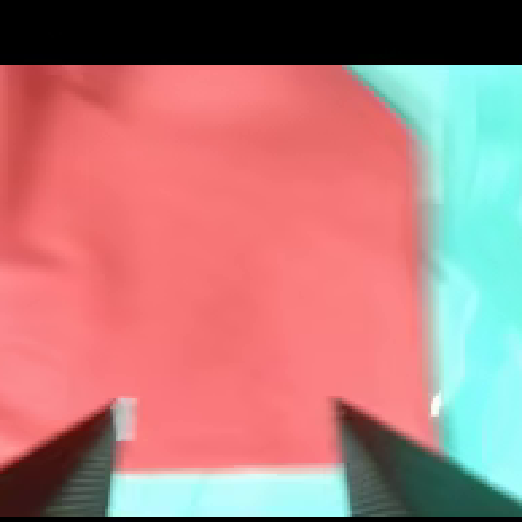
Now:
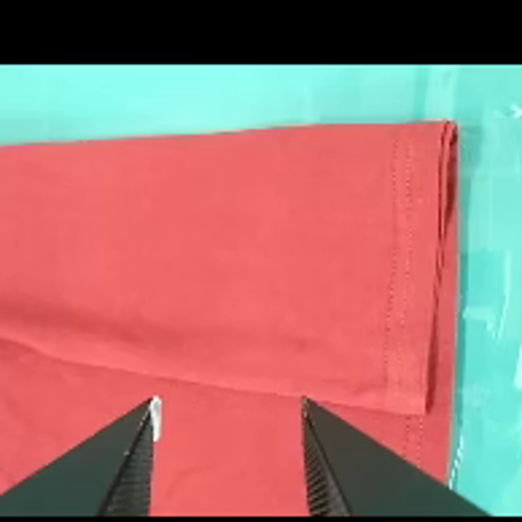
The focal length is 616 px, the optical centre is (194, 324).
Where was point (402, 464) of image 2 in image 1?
on the gripper
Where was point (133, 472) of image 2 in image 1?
on the gripper
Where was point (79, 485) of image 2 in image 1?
on the gripper
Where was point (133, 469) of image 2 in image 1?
on the gripper
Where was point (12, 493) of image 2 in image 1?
on the gripper
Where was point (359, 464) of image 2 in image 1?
on the gripper
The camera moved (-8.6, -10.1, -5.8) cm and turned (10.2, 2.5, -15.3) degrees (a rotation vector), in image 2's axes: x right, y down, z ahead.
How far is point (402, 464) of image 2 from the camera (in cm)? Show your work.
Same point in image 1: it moves with the camera, so can't triangulate
Estimated depth ≈ 12.6 cm
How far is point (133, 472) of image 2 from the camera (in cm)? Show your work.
Same point in image 1: it moves with the camera, so can't triangulate
Estimated depth ≈ 13.5 cm
